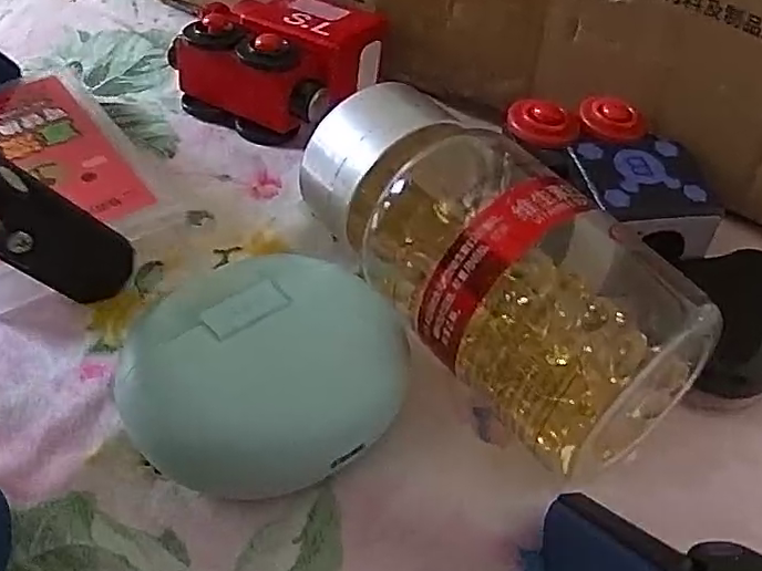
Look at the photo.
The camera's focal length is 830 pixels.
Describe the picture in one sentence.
A tipped-over clear jar with a silver lid and a red label lies among a pale green rounded case, red and dark toy-like objects and a flat red-and-clear item on a flowery cloth, with brown cardboard behind.
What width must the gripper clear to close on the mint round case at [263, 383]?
Roughly 57 millimeters.
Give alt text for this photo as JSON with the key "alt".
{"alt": "A clear jar of golden capsules lying on its side by a mint round case on a floral cloth, with toy-like blocks and cardboard behind"}
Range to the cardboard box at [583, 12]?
Roughly 204 millimeters.
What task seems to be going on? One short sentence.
A gripper seems to be approaching items on a cloth-covered surface, perhaps to pick one up, though it isn't holding anything in view.
